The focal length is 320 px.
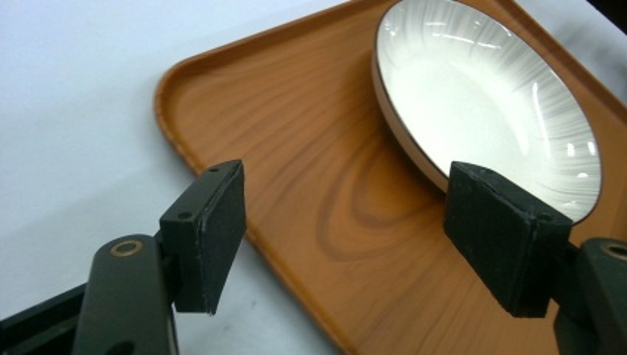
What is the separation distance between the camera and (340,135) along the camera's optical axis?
7.46 inches

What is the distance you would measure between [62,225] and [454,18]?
0.282 m

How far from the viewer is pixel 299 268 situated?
0.485ft

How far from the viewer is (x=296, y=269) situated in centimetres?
14.7

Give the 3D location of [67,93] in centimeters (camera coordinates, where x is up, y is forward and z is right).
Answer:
(3.9, 14.9, -11.5)

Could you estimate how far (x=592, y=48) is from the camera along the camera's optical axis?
0.383 m

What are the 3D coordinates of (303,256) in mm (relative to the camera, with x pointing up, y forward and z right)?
(-38, 151, -4)

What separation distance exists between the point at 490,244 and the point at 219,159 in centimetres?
12.1

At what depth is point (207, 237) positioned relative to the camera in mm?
74

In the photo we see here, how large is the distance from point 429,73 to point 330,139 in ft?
0.364

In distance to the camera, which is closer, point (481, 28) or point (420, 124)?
point (420, 124)

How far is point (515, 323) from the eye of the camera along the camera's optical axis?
0.175 m

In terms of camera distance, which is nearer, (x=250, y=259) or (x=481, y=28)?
(x=250, y=259)

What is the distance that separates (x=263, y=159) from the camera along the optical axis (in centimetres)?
16.6

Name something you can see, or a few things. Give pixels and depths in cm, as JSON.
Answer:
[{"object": "plate", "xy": [488, 104], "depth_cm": 25.2}]

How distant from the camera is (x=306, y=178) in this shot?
16.9cm

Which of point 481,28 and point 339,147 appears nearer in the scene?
point 339,147

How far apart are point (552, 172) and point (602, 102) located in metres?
0.175
